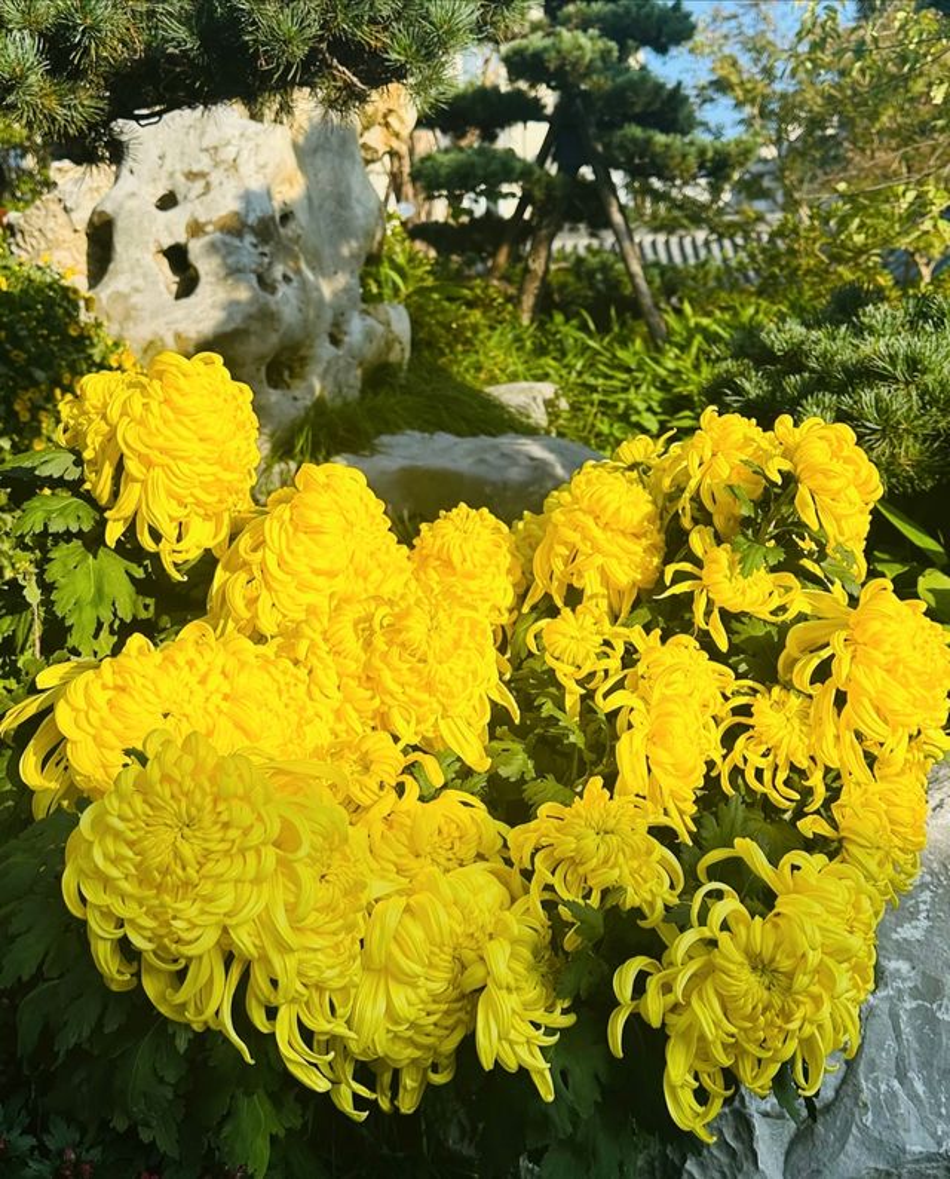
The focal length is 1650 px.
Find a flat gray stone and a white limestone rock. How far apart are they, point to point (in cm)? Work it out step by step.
Flat gray stone: pixel (468, 469), depth ≈ 328.9 cm
White limestone rock: pixel (245, 251), depth ≈ 331.3 cm
Offset across the image ≈ 62.6 cm
Depth offset = 331.3 - 328.9 = 2.4 cm
Total distance = sqrt(offset across the image^2 + depth offset^2) = sqrt(62.6^2 + 2.4^2) = 62.6 cm
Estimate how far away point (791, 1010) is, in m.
1.720
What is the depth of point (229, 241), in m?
3.309
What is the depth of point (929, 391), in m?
2.568
